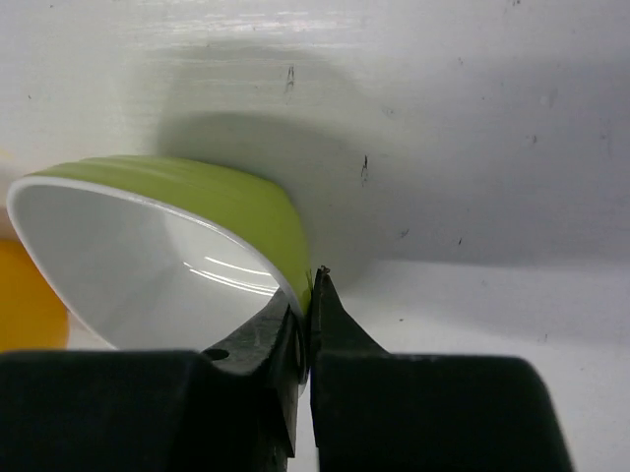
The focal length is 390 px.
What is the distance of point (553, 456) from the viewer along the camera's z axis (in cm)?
2.9

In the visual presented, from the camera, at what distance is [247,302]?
17.4 centimetres

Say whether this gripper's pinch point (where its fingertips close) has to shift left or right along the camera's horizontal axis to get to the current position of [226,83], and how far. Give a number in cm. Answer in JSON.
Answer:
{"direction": "left", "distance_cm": 2.5}

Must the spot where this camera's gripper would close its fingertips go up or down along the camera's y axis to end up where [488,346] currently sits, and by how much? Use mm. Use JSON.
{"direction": "down", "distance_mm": 30}

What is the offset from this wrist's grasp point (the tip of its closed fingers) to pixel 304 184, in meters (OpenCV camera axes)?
(-0.001, -0.036, -0.011)

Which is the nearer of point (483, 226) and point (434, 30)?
point (434, 30)

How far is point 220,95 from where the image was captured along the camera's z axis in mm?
125

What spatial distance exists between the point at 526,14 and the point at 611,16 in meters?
0.017

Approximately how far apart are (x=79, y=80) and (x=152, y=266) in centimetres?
7.8

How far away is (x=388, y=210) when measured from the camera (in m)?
0.135

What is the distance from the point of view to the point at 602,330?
0.141 meters

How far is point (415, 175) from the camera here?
123 millimetres

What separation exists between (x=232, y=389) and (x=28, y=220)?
0.376ft

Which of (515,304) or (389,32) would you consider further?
(515,304)

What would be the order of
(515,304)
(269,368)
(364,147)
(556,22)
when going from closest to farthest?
1. (269,368)
2. (556,22)
3. (364,147)
4. (515,304)

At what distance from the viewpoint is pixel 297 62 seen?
11.1cm

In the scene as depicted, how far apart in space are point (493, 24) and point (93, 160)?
0.383 feet

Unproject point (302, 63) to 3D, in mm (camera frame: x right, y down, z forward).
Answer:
(-6, -49, 111)

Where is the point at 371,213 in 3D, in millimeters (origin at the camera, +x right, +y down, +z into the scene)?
(17, -7, 138)

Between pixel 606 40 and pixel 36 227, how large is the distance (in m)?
0.168

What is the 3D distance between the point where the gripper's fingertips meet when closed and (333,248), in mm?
17

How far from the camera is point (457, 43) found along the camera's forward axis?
97 mm

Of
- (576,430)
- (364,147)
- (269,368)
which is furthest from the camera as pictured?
(576,430)

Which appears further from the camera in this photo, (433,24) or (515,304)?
(515,304)

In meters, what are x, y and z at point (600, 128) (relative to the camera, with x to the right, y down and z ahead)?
(0.072, -0.027, 0.099)

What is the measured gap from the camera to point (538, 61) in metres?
0.094

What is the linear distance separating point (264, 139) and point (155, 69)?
0.042 metres
